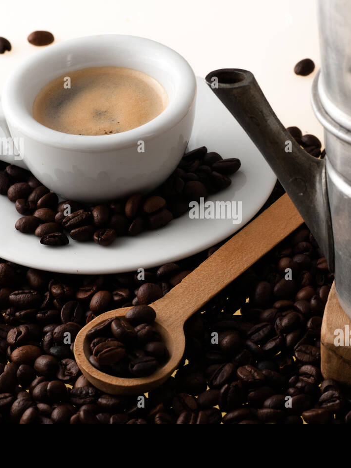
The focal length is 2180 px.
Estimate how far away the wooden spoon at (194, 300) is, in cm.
73.6
